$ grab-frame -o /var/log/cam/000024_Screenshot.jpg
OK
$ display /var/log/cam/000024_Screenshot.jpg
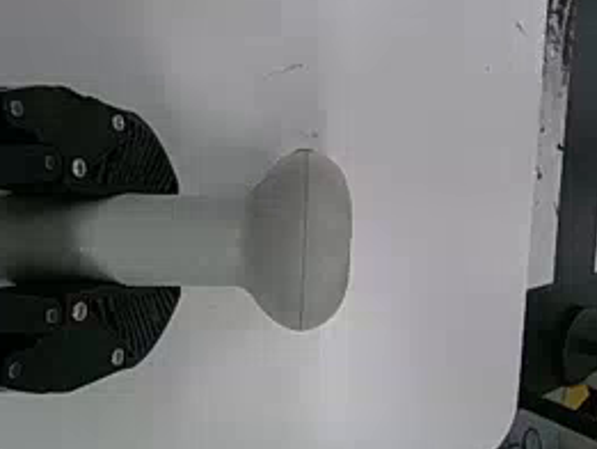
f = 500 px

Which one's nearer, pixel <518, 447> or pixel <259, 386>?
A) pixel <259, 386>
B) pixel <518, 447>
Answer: A) pixel <259, 386>
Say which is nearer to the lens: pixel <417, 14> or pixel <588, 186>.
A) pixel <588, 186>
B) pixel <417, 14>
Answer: B) pixel <417, 14>
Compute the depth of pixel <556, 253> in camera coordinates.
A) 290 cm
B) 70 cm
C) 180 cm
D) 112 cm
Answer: C) 180 cm
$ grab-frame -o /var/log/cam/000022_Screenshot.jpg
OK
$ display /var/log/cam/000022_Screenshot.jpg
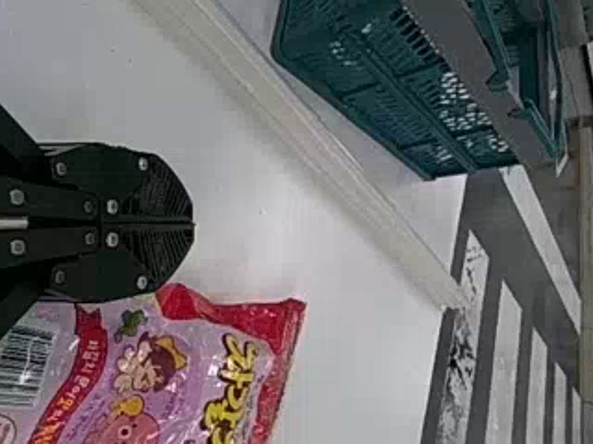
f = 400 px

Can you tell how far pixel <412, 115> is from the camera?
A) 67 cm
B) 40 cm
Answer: B) 40 cm
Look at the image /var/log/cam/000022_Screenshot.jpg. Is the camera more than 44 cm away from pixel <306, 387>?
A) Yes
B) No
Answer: B) No
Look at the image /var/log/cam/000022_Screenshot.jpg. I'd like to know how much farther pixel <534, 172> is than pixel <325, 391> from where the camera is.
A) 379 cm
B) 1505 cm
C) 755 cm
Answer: A) 379 cm
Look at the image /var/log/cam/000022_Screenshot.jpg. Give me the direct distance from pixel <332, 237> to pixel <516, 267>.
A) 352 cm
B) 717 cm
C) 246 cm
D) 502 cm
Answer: A) 352 cm
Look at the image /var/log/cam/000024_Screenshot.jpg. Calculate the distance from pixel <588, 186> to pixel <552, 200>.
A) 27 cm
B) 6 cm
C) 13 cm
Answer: A) 27 cm
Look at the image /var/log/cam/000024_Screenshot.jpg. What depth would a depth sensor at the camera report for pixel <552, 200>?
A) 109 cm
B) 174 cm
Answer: B) 174 cm
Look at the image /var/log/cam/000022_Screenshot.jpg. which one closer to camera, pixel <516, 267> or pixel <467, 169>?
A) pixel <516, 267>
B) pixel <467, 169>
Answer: B) pixel <467, 169>
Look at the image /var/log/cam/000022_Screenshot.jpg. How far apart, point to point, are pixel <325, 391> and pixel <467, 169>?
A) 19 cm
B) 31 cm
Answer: B) 31 cm
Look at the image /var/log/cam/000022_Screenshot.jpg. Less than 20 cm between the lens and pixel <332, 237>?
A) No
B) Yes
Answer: A) No
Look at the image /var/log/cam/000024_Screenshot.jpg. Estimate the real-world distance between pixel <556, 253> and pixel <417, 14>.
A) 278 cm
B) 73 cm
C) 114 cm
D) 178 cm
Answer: D) 178 cm
